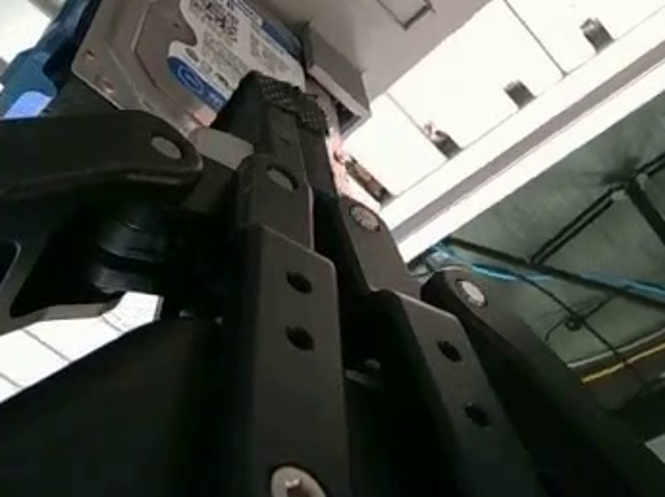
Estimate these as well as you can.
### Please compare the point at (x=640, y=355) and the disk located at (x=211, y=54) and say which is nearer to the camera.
the disk located at (x=211, y=54)

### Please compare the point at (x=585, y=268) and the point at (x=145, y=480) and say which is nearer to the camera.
the point at (x=145, y=480)

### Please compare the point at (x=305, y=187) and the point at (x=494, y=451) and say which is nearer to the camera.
the point at (x=494, y=451)

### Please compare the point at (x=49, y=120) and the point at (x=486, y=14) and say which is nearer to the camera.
the point at (x=49, y=120)

